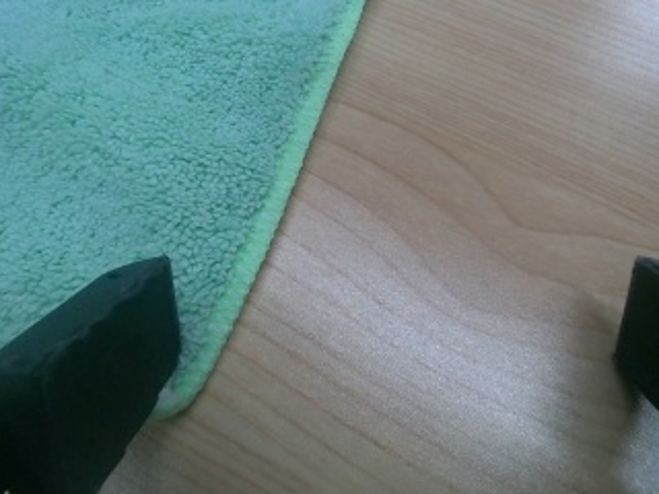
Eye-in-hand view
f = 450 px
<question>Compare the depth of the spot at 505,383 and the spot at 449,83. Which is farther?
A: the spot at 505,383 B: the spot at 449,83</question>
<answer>B</answer>
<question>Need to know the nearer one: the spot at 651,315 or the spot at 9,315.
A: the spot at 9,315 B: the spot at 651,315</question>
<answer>B</answer>
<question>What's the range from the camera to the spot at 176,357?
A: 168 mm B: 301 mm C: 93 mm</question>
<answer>C</answer>
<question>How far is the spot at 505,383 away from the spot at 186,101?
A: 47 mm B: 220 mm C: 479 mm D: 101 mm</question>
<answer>D</answer>
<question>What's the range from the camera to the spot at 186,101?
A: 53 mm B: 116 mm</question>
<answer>B</answer>
